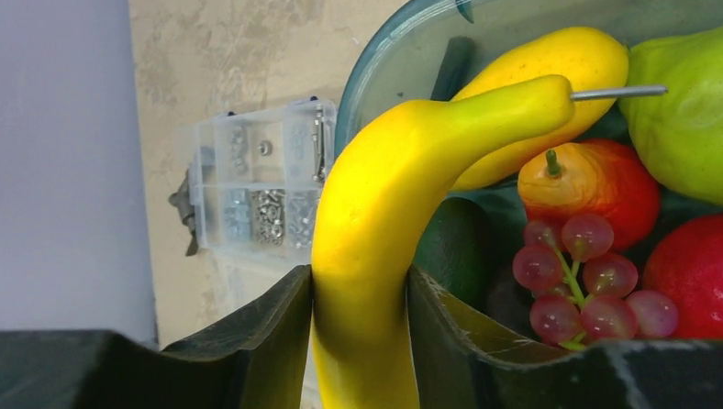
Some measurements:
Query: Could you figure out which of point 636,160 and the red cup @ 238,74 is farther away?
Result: No red cup in view
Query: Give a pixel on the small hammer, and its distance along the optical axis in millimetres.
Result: No small hammer visible
